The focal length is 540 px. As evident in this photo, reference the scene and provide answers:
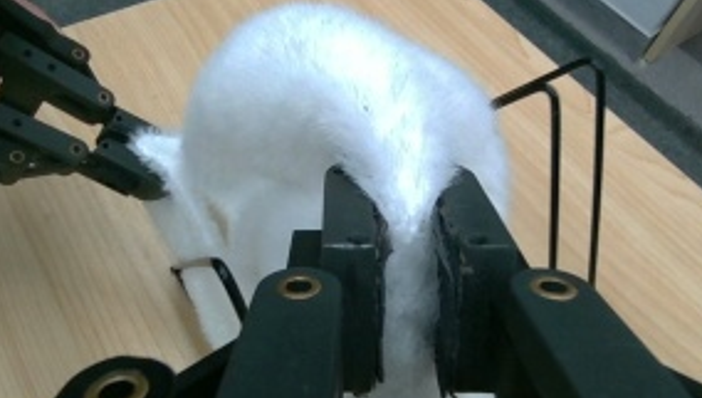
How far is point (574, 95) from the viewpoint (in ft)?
1.44

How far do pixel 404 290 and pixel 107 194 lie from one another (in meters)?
0.31

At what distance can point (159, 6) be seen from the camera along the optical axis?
0.45m

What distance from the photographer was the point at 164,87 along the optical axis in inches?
15.72

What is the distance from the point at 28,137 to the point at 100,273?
0.13 m

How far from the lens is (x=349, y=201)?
0.10 metres

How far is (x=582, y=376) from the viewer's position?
2.15 inches

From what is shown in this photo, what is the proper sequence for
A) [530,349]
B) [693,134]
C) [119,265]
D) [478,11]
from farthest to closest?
[693,134]
[478,11]
[119,265]
[530,349]

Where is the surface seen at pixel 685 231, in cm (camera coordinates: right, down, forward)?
(23.5, 2.2, 37.7)

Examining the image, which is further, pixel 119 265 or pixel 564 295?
pixel 119 265

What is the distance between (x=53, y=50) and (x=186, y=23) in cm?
22.7

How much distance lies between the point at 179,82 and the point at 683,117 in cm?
125.9

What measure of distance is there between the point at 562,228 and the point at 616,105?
1.05 meters

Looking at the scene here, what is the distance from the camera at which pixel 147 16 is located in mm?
437

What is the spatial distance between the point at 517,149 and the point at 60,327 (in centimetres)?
32.2

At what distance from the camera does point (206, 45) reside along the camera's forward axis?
42.5 cm

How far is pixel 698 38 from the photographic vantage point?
1.42m

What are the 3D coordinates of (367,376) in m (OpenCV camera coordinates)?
(0.003, 0.028, 0.085)

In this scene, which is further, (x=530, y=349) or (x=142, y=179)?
(x=142, y=179)

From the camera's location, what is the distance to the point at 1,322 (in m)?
0.30

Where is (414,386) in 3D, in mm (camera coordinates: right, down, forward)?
(10, 31, 91)

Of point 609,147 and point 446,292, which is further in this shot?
point 609,147

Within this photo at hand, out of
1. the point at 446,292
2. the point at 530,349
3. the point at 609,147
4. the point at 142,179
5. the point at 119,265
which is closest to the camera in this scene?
the point at 530,349
